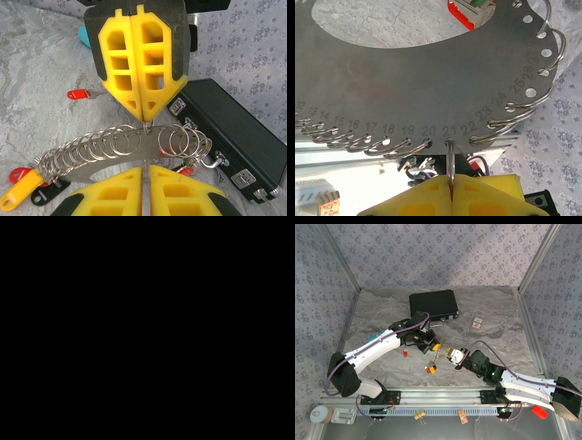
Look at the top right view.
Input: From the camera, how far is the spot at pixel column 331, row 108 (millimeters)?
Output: Around 133 millimeters.
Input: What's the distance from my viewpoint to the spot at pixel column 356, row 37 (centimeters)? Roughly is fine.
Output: 22 centimeters, roughly.
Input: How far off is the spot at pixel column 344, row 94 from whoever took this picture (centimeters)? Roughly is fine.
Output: About 14 centimeters.
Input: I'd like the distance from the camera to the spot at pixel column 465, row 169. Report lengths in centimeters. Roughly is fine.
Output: That's 44 centimeters.
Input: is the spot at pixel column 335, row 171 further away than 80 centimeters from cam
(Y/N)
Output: N
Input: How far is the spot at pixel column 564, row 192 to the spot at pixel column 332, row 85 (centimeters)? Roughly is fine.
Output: Roughly 65 centimeters in a straight line.
